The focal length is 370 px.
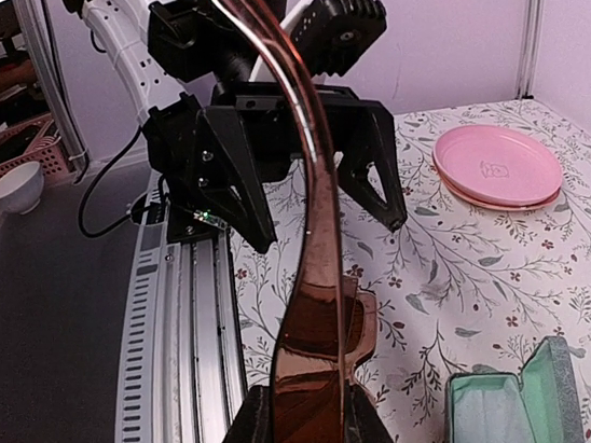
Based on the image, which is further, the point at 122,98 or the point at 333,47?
the point at 122,98

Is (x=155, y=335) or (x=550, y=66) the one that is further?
(x=550, y=66)

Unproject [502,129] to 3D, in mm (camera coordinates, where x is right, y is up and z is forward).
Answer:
(335, 147, 519)

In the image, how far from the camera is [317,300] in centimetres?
7.0

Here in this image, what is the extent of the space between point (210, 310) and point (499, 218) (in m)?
0.373

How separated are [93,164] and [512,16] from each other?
3.186ft

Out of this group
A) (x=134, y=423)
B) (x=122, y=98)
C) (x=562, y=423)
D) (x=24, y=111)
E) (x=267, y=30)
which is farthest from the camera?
(x=24, y=111)

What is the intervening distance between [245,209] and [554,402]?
23.9 cm

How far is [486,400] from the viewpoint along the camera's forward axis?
26.0 centimetres

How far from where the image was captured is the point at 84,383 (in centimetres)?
31.5

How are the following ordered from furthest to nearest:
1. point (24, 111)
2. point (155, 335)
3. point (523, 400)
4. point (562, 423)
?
1. point (24, 111)
2. point (155, 335)
3. point (523, 400)
4. point (562, 423)

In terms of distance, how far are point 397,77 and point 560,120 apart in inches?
14.56

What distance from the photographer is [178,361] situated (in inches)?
13.08

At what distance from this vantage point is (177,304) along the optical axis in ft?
1.273

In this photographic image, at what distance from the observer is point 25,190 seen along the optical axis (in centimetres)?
54.0

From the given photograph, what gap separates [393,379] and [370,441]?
26.0 centimetres

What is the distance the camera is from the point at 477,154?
0.510 m

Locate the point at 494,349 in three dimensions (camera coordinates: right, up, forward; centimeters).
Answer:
(18.7, -12.3, 29.9)

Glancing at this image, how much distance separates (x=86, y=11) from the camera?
14.78 inches

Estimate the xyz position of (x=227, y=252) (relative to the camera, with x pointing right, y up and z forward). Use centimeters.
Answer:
(-8.4, -3.8, 44.4)

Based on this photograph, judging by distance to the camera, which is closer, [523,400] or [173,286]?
[523,400]

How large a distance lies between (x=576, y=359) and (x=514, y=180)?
0.271 m

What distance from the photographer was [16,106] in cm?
101.9
